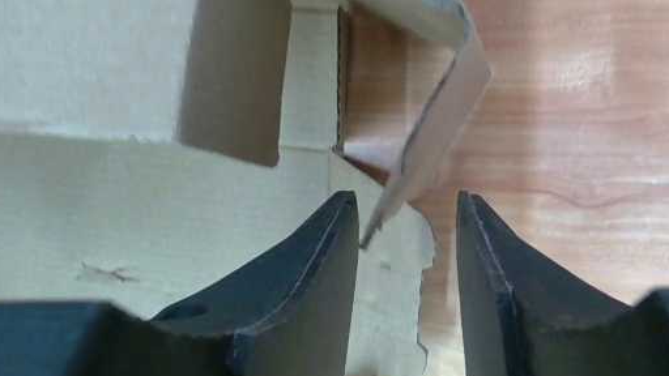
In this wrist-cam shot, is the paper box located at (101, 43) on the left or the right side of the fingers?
It's left for the paper box located at (101, 43).

